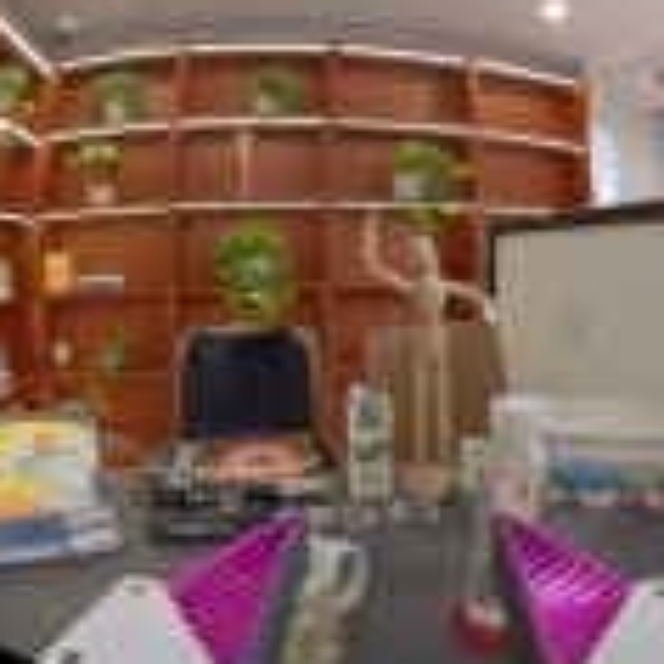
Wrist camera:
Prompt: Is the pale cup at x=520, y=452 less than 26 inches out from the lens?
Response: yep

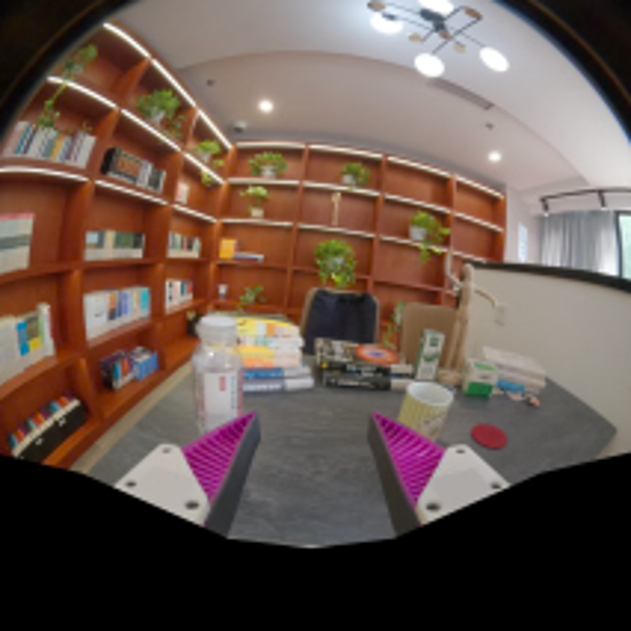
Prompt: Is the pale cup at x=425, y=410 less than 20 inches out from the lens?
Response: yep

